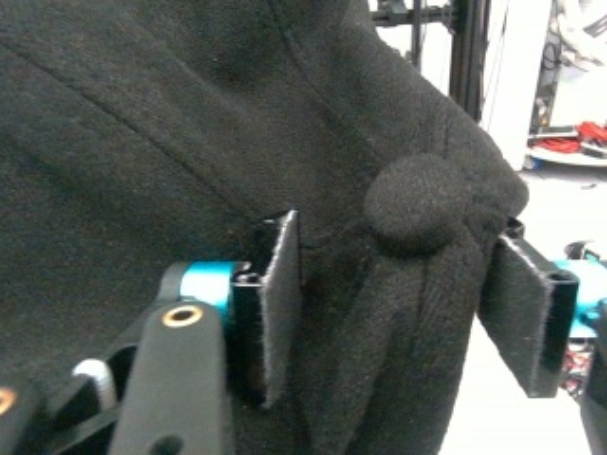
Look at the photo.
the spot at pixel [477, 61] z distance from camera: 1.1 m
the spot at pixel [568, 133] observed depth: 2.5 m
the spot at pixel [600, 46] depth value: 2.1 m
camera range to the spot at pixel [579, 25]: 2.1 m
